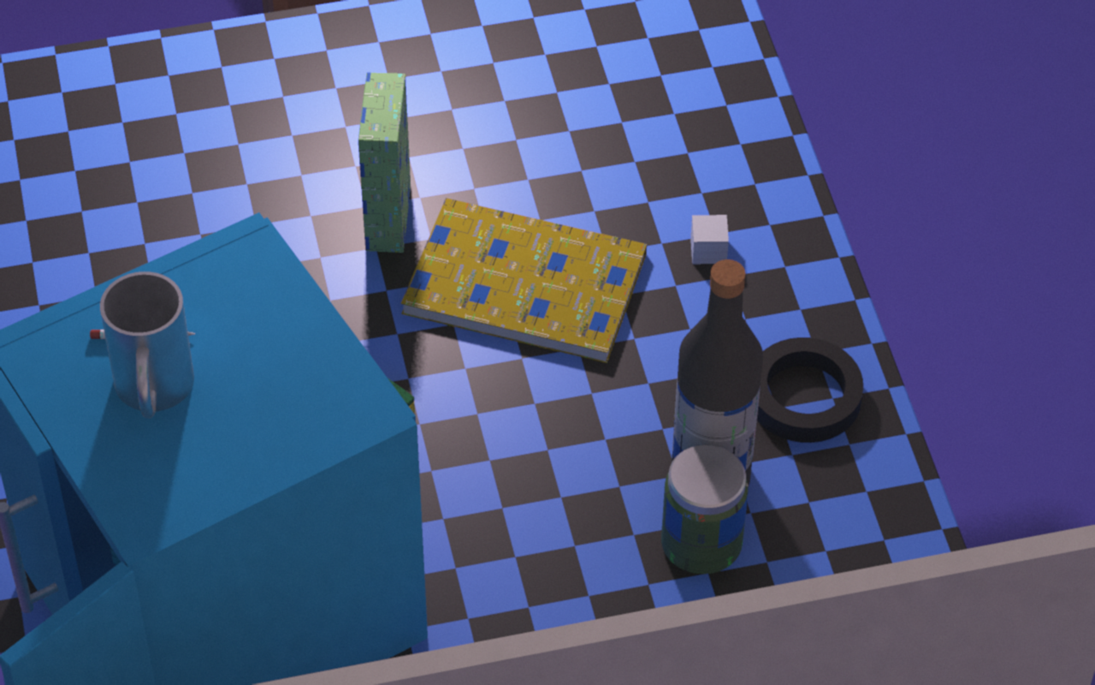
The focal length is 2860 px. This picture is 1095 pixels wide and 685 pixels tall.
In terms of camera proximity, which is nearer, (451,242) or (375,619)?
(375,619)

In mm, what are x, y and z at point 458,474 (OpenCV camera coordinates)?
(-85, 126, 2724)

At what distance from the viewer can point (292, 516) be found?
234.7 cm

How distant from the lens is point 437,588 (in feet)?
8.674

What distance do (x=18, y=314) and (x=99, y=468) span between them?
557mm

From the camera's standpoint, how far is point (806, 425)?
8.967 ft

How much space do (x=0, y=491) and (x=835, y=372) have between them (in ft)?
2.658

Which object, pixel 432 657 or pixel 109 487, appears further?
pixel 109 487

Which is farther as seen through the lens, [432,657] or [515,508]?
[515,508]

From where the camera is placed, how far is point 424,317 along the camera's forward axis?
9.319 ft

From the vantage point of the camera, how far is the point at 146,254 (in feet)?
9.486

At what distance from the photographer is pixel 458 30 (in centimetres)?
308.9

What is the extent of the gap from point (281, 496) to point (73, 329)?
0.818 ft

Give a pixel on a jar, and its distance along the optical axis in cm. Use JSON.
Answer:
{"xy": [704, 509], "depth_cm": 257.3}

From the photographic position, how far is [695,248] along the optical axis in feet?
9.413

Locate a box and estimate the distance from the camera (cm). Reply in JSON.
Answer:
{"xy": [384, 162], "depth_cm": 278.8}

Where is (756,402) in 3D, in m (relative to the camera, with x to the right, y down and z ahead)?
(0.191, 0.055, 2.611)

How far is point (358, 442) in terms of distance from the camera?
2343 mm

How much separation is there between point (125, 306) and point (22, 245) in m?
0.588
